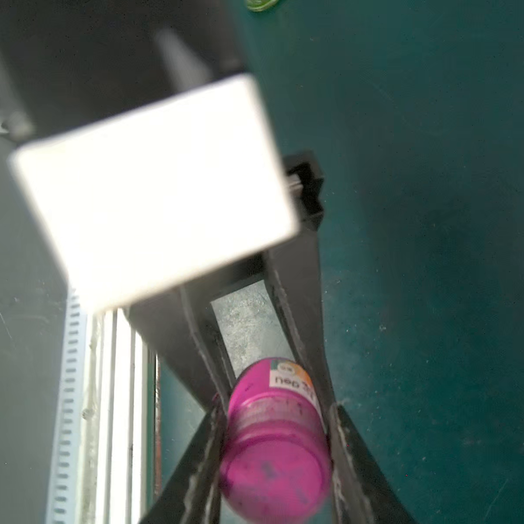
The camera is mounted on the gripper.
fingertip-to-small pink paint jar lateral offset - Right: 0.1 centimeters
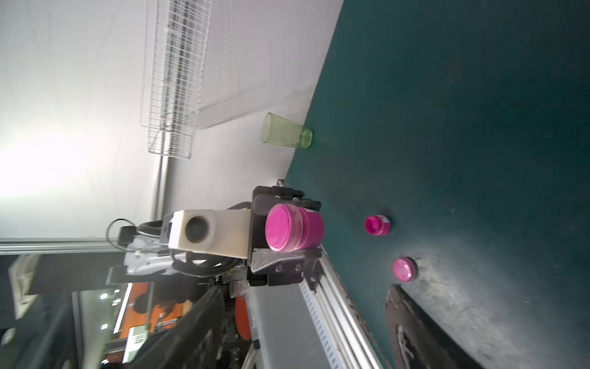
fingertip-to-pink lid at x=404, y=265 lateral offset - Right: 16.1 centimeters
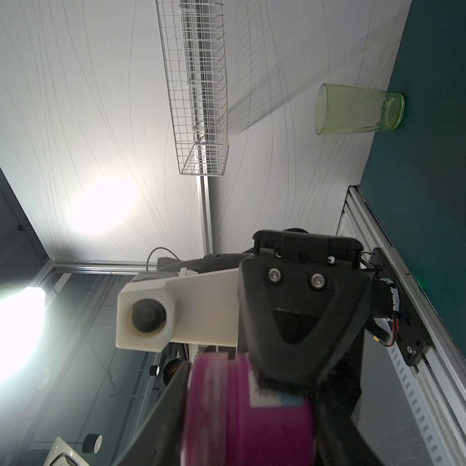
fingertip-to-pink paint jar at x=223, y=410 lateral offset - Left: 0.6 centimeters
